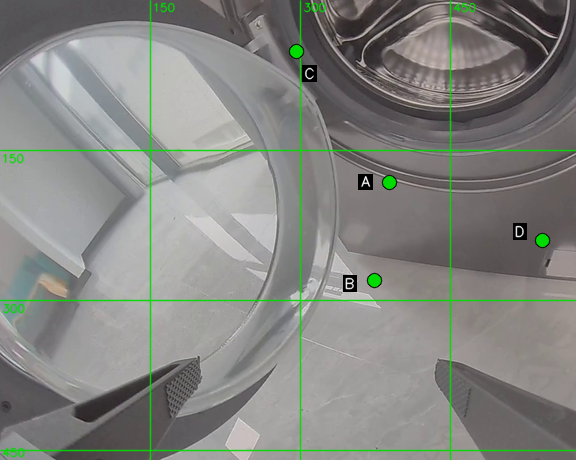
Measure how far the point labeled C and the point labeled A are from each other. 0.227 m
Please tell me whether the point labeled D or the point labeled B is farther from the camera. the point labeled B
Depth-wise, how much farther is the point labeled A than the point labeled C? 0.097 m
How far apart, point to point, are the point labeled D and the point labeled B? 0.357 m
